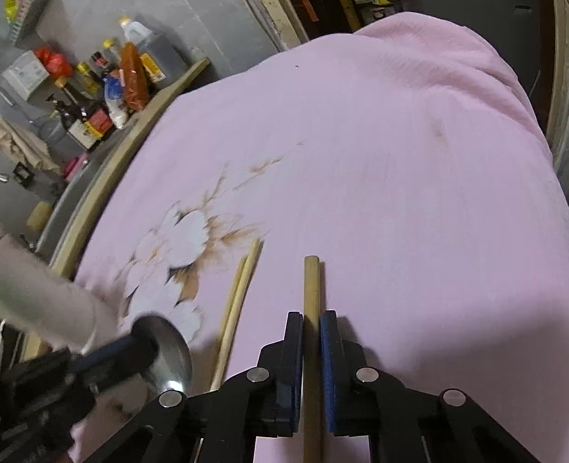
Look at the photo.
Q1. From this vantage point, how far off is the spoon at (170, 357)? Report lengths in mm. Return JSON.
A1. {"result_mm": 125}

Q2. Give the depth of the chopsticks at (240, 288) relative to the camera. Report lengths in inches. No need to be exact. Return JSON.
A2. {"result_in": 6}

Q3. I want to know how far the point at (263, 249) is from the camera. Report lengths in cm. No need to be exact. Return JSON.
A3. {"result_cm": 17}

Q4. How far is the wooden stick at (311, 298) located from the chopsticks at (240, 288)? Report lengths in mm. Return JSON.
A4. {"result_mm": 51}

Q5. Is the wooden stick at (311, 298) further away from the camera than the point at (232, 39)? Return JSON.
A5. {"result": false}

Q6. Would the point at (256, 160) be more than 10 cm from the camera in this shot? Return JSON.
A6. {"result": true}

